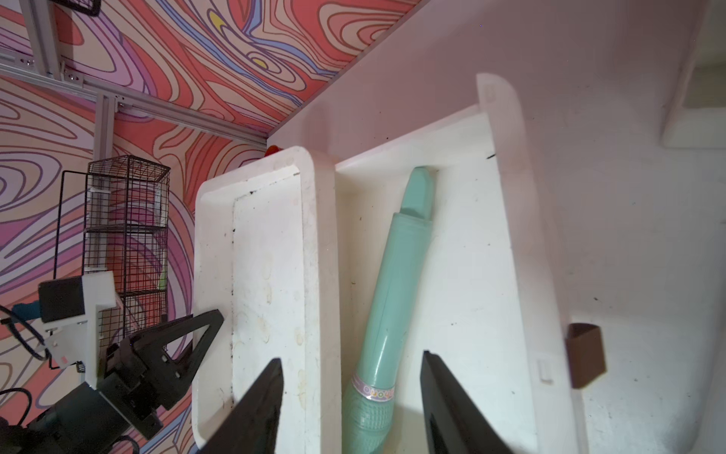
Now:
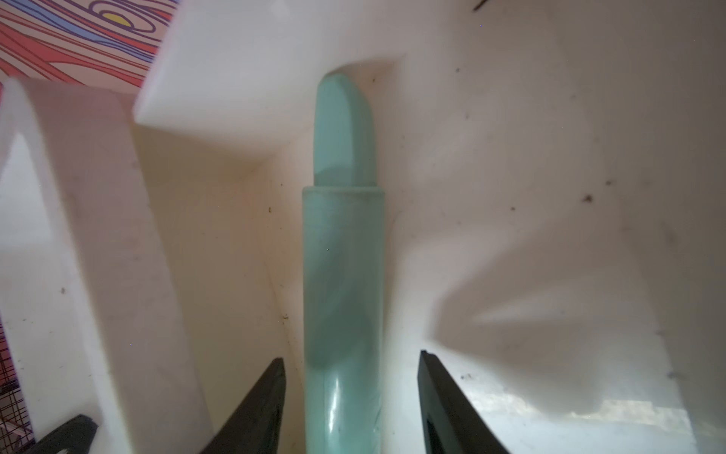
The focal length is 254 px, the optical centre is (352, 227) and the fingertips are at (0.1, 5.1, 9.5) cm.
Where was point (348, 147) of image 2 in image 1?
[421, 200]
